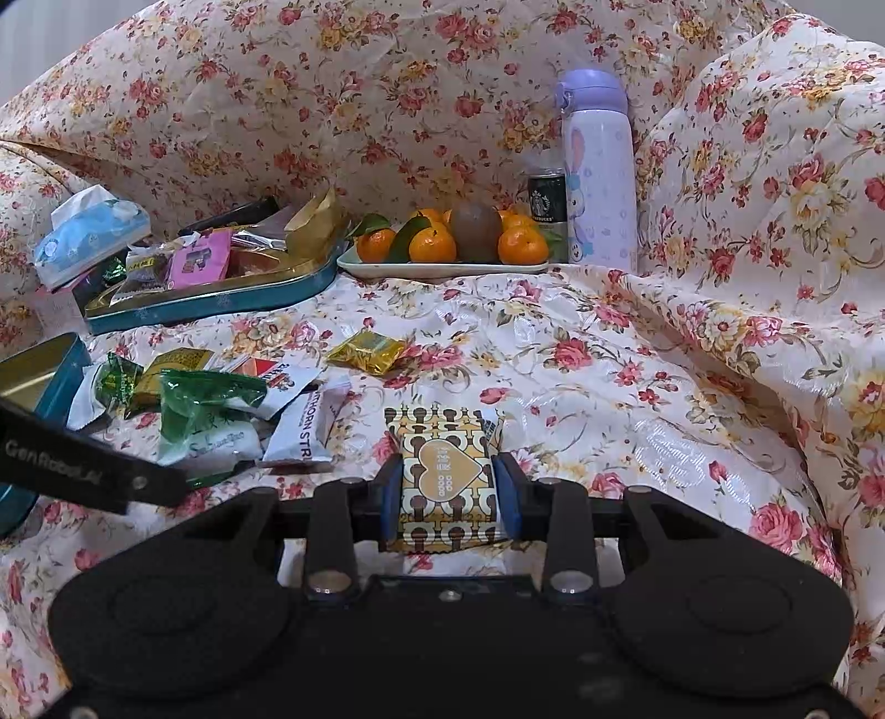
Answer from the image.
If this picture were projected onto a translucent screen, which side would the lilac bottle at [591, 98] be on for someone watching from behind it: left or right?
left
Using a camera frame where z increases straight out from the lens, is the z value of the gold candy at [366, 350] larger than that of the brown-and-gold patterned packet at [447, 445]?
yes
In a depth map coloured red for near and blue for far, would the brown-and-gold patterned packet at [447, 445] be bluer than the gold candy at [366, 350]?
no
